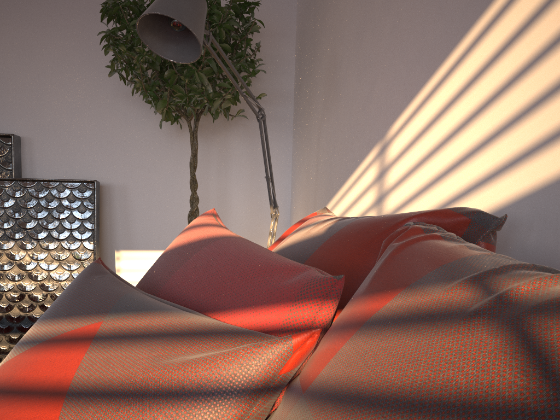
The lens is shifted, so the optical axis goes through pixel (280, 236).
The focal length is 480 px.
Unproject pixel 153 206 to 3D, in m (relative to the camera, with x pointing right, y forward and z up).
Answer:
(-0.72, 2.77, 0.17)

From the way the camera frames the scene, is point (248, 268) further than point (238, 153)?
No

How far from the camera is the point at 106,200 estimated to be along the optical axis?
2.73 meters

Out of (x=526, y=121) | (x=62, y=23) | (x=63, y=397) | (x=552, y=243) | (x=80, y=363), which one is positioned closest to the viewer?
(x=63, y=397)

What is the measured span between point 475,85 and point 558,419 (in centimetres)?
78

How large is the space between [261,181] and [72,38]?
1.27 metres

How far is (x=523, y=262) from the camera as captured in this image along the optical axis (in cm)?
49

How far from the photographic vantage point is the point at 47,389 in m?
0.59

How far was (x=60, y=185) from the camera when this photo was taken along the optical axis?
2.53 metres

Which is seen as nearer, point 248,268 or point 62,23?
point 248,268

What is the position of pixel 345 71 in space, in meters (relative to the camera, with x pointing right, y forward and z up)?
(0.24, 1.76, 0.60)

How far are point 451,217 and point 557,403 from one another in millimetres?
484

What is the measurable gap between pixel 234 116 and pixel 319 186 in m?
0.74

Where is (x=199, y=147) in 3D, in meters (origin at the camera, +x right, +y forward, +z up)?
(-0.46, 2.77, 0.51)

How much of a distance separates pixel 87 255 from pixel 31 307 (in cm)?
38

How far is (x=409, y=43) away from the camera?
1.20 m

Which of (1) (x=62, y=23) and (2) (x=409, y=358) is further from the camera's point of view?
(1) (x=62, y=23)

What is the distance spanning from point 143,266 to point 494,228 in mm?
2393

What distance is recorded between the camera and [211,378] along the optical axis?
1.66 ft

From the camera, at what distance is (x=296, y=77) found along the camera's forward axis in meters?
2.73

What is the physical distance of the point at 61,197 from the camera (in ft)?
8.29

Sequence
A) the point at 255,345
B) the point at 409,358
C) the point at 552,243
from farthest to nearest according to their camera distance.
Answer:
the point at 552,243 > the point at 255,345 > the point at 409,358

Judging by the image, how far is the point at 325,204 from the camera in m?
2.05
